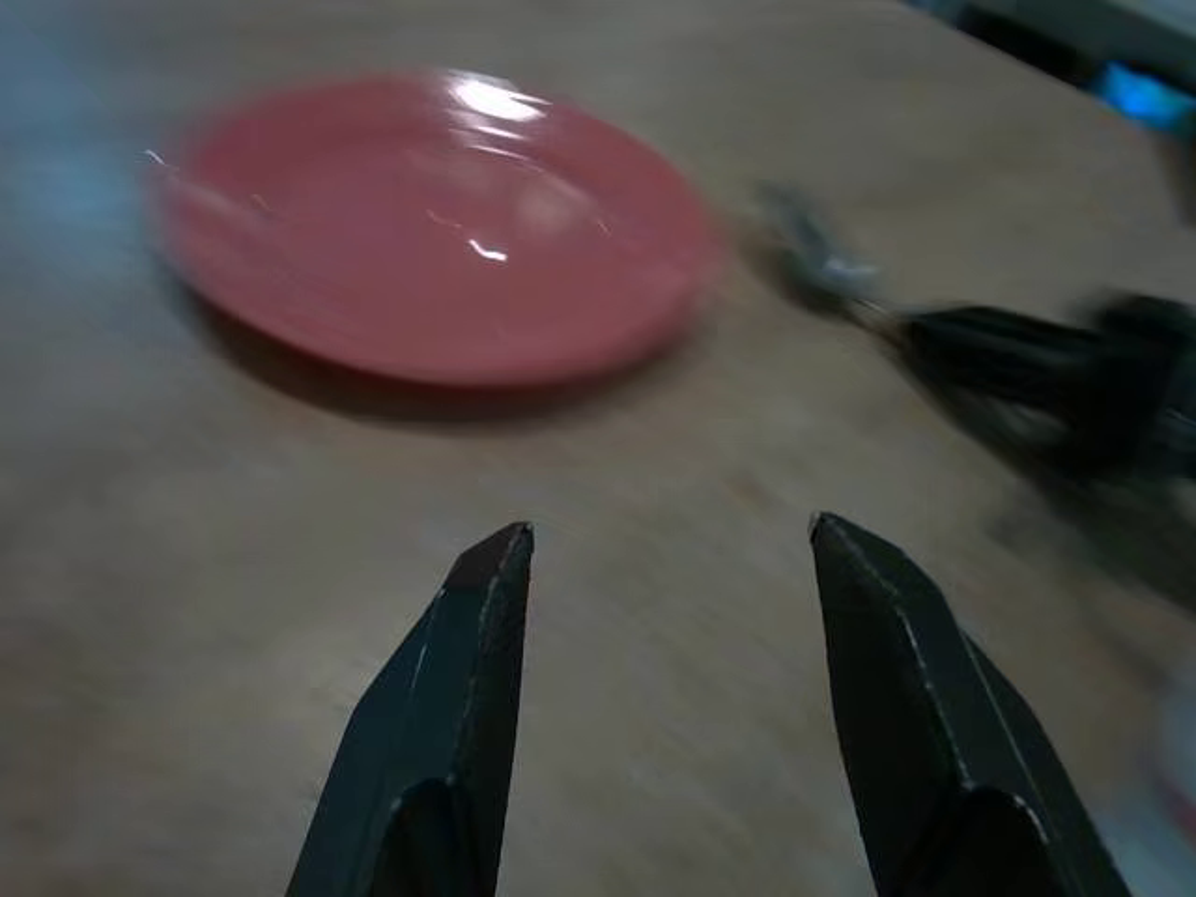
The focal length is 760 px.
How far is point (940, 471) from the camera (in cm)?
26.1
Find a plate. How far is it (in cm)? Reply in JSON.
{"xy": [441, 228], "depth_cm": 29.6}
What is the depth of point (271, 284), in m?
0.244
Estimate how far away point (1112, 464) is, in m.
0.271
